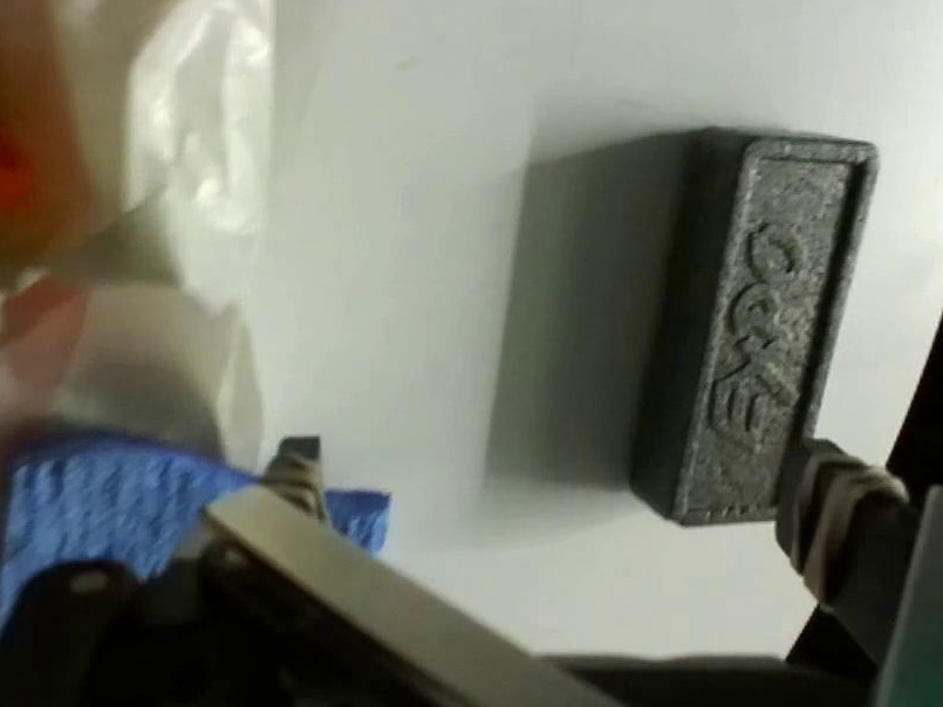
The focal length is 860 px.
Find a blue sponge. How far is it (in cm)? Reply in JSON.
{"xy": [110, 491], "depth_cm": 23.4}
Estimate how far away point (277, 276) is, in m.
0.251
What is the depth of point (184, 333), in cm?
24.3
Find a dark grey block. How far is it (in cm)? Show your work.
Location: (777, 183)
Edges: (713, 522), (787, 133)
Span in pixels = sqrt((787 - 713)**2 + (522 - 133)**2) = 396 px
True span ~ 12.7 cm
Distance = focal length * true span / span in pixels = 860 * 12.7 / 396 = 27.6 cm
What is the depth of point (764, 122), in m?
0.276
